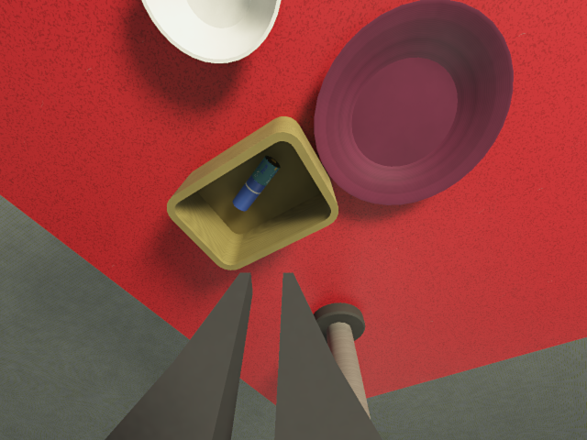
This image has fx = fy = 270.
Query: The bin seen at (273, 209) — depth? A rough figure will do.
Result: about 0.35 m
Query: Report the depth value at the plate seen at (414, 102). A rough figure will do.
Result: about 0.28 m
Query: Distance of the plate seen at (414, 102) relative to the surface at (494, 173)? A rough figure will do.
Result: about 0.14 m
